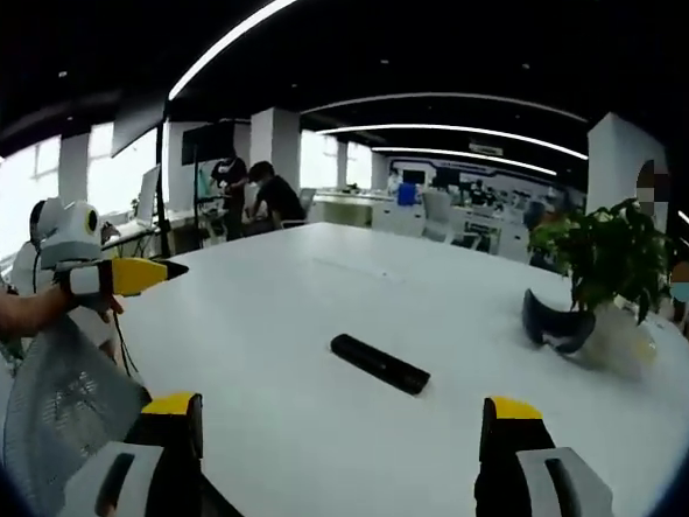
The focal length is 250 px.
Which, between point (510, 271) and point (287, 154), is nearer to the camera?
point (510, 271)

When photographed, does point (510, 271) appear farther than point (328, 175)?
No

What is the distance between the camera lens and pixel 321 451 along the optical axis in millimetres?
185

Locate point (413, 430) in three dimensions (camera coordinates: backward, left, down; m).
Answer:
(-0.210, -0.076, 0.181)

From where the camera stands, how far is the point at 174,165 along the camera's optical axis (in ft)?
9.974

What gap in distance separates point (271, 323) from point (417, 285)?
1.206 feet

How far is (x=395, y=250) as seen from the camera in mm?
898

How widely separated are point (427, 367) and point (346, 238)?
0.773m

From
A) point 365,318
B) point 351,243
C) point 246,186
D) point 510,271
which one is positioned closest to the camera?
point 365,318

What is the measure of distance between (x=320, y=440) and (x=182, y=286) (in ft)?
1.688

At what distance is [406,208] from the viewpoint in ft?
9.055

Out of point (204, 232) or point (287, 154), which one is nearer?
point (204, 232)

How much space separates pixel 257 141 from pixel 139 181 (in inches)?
80.91

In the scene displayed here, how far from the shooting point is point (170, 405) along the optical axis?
71 millimetres

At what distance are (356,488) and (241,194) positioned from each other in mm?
2706

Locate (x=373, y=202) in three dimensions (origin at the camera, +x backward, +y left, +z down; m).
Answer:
(-2.949, -0.356, -0.687)

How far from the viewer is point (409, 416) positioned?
0.754 feet

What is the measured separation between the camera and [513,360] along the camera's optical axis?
309 millimetres

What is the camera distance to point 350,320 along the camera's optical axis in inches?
16.80

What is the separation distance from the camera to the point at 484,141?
4.191 m

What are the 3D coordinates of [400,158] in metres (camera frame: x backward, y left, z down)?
(-5.160, -1.262, -2.285)

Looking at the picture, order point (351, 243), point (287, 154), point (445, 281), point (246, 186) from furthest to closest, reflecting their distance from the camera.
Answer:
point (287, 154) → point (246, 186) → point (351, 243) → point (445, 281)

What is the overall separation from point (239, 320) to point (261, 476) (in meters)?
0.294
